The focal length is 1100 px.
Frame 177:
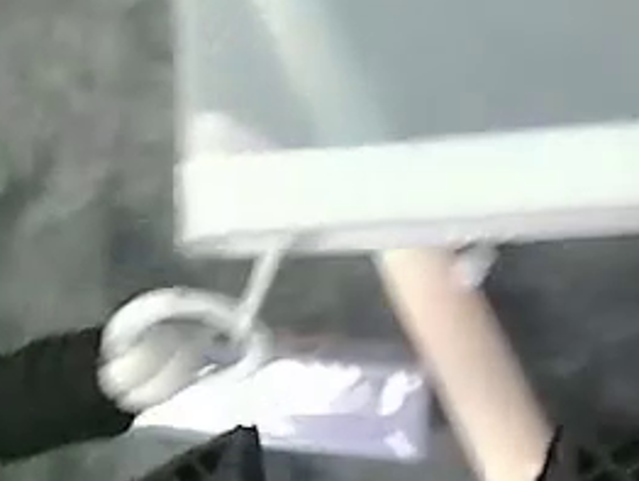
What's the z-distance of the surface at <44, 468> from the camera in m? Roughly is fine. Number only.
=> 0.20
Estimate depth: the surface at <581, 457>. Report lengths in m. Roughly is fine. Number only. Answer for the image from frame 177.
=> 0.12
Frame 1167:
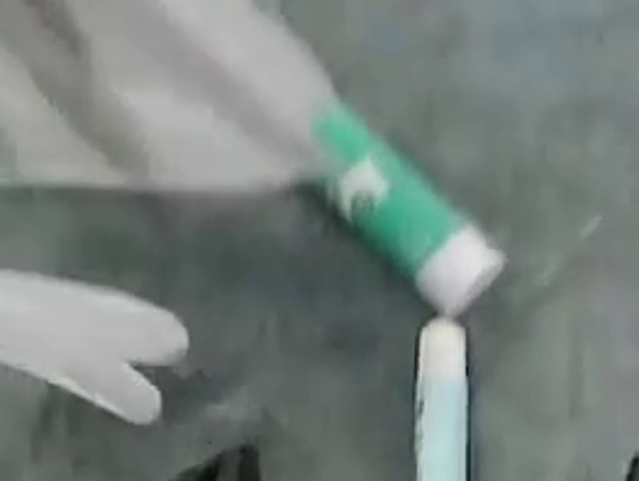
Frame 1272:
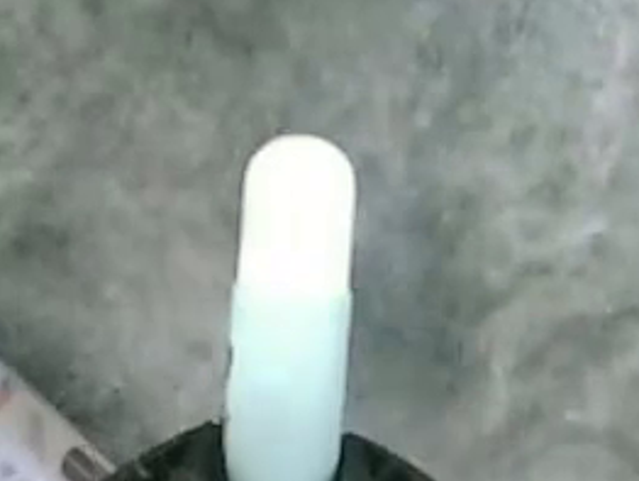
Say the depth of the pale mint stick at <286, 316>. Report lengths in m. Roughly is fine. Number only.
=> 0.12
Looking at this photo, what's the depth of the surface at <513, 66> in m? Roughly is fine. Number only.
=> 0.14
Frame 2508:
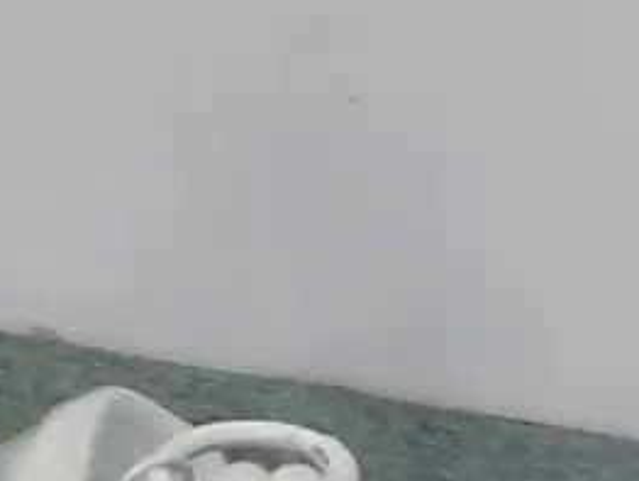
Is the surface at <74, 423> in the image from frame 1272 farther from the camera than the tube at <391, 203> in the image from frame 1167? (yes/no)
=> No.
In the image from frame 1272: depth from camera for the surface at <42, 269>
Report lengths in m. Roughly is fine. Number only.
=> 0.15
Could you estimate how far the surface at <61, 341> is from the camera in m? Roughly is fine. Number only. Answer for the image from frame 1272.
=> 0.15
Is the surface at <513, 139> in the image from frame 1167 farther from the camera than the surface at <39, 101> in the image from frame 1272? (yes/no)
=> Yes.
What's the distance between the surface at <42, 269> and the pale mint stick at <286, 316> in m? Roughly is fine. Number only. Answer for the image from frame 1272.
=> 0.04
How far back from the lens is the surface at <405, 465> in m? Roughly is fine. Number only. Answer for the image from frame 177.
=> 0.18
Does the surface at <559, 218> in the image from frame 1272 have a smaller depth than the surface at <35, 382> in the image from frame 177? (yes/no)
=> Yes.
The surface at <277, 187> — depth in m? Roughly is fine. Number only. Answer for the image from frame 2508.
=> 0.42
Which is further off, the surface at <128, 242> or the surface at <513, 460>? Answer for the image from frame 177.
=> surface at <128, 242>
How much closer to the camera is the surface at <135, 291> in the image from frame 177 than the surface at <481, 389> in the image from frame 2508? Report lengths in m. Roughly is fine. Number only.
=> 0.26
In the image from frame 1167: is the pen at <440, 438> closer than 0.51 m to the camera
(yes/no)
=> Yes.
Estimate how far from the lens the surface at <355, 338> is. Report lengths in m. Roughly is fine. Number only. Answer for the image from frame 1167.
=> 0.27
